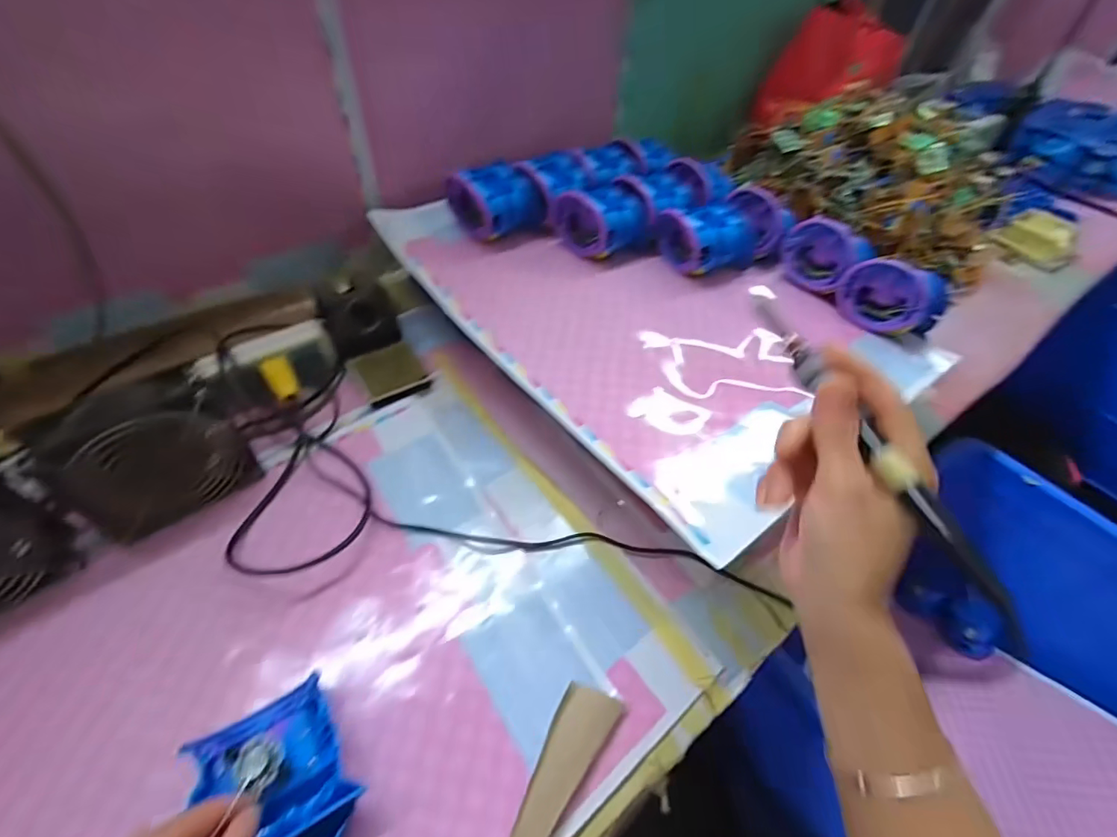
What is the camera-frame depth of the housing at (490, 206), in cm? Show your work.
Edges: (453, 212), (538, 188)
True size across the view: about 10.4 cm
Apparent size = sqrt((538 - 453)^2 + (212 - 188)^2) = 88 px
Focal length: about 500 px
Depth = focal length * true size / apparent size = 500 * 10.4 / 88 = 59.1 cm
